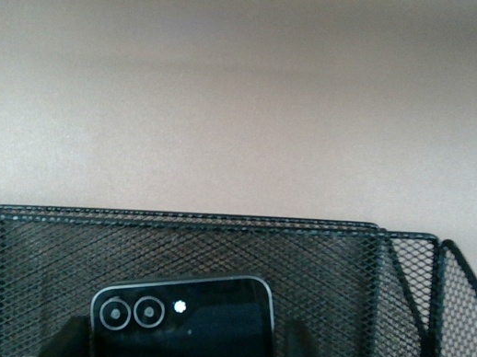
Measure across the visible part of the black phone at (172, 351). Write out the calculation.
True size ≈ 7.0 cm
Endpoints: (94, 355), (273, 346)
Size in pixels = √((273 − 94)² + (355 − 346)²) = 179 px
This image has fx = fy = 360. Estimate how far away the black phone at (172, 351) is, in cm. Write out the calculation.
Depth = focal length × true size / size in pixels = 360 × 7.0 / 179 = 14.1 cm
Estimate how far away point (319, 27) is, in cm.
22.8
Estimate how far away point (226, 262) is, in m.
0.226
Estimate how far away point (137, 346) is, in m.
0.137
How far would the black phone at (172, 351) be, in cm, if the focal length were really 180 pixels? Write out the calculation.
Depth = focal length × true size / size in pixels = 180 × 7.0 / 179 = 7.0 cm
